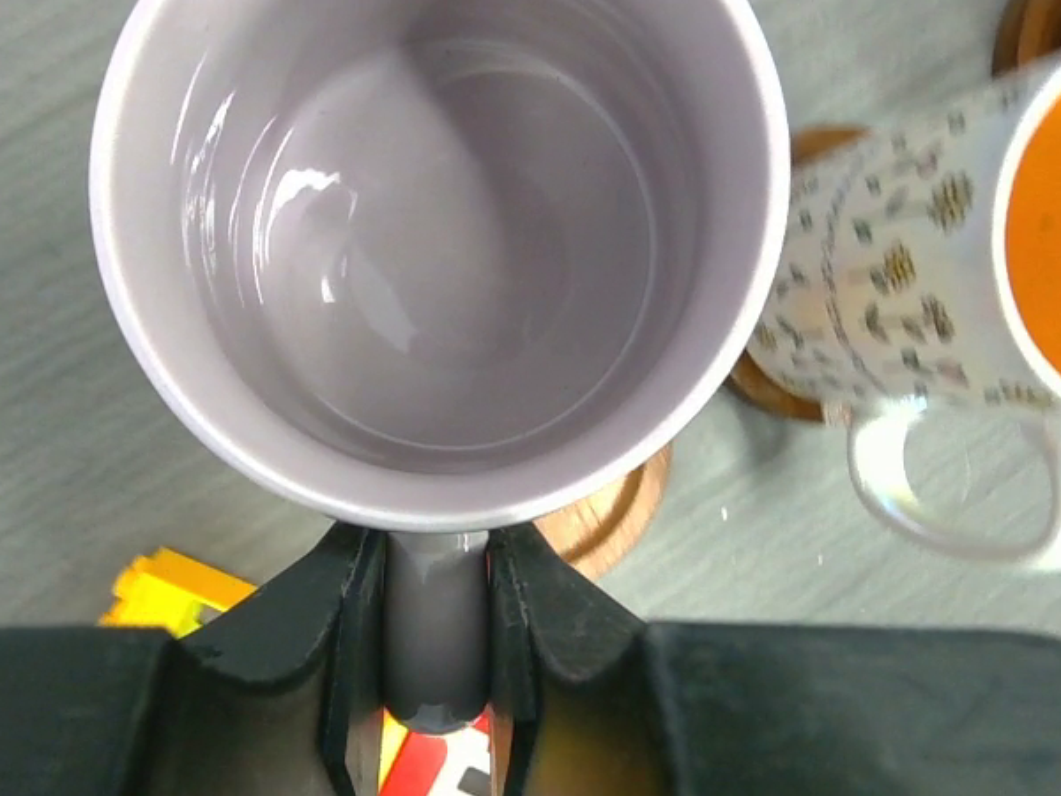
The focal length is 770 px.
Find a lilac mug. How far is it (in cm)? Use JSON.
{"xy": [439, 184], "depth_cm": 13.5}
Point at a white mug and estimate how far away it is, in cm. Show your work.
Pixel: (892, 338)
Edges: (972, 94), (972, 558)
Apparent span = 558 - 94 = 464 px
Real span ≈ 12.4 cm
Distance from the camera = focal length · real span / apparent span = 770 · 12.4 / 464 = 20.6 cm
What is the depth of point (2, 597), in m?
0.256
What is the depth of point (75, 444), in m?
0.256
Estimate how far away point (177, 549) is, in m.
0.264
